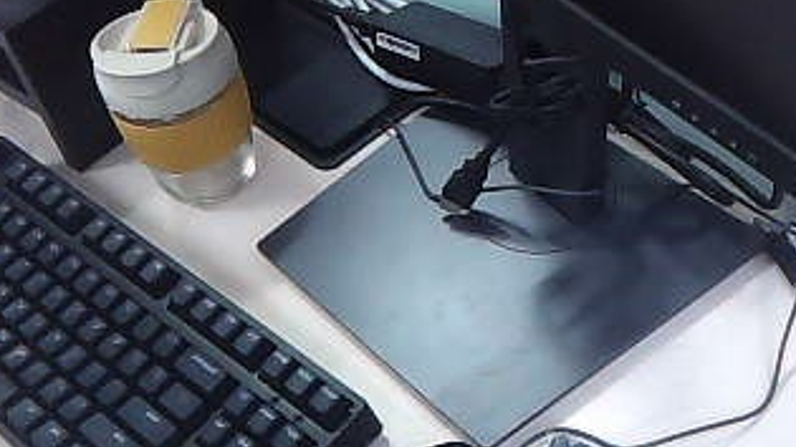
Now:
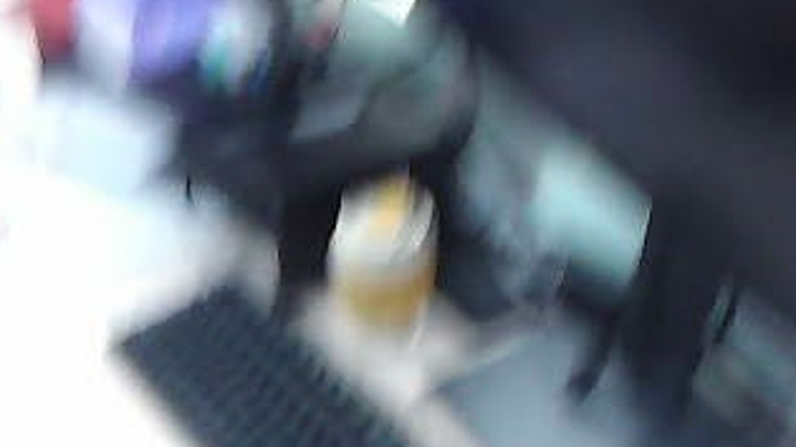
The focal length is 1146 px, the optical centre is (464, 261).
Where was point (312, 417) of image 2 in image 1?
[114, 317]
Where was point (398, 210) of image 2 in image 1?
[169, 15]
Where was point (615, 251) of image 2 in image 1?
[480, 5]
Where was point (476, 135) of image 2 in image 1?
out of view
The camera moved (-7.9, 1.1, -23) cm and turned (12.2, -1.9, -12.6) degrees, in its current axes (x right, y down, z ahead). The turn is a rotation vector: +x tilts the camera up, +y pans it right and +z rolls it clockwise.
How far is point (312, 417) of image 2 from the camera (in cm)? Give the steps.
In image 1: (114, 317)
Lens distortion: small
Without the rotation = (114, 317) rotated by (-12.2, 1.9, 12.6) degrees = (115, 488)
Parallax in x = 115 - 312 = -197 px
Pixels from centre = 115 - 464 = -349 px
Depth = (focal length * move right - pixels from centre * move ahead) / parallax = (1146 * (-7.9) - (-349) * (-23)) / (-197) = (-9053.4 - 8027) / (-197) = -17080.4 / (-197) = 86.7 cm
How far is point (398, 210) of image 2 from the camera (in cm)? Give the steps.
In image 1: (169, 15)
Lens distortion: small
Without the rotation = (169, 15) rotated by (-12.2, 1.9, 12.6) degrees = (249, 210)
Parallax in x = 249 - 398 = -149 px
Pixels from centre = 249 - 464 = -215 px
Depth = (focal length * move right - pixels from centre * move ahead) / parallax = (1146 * (-7.9) - (-215) * (-23)) / (-149) = (-9053.4 - 4945) / (-149) = -13998.4 / (-149) = 93.9 cm
